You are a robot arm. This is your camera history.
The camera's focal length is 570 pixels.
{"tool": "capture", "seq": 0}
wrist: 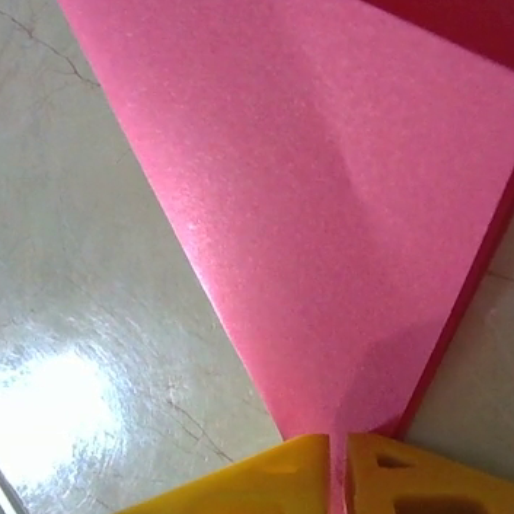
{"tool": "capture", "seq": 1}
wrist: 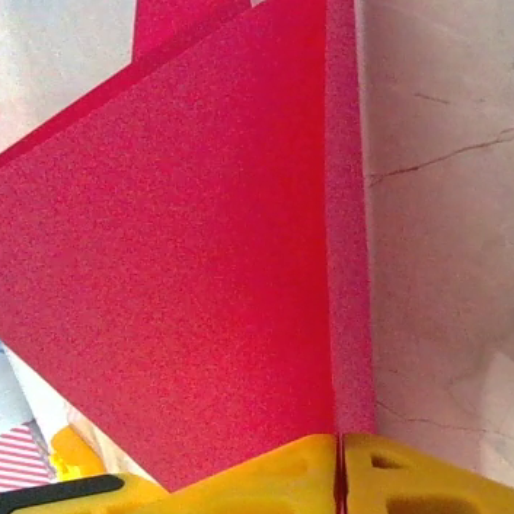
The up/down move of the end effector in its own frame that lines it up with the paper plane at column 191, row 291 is 0.3 inches up.
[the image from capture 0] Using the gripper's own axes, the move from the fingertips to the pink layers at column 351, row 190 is 0.1 inches right, 1.7 inches up and 0.4 inches forward.
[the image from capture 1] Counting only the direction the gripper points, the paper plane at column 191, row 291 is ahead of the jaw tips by 1.6 inches.
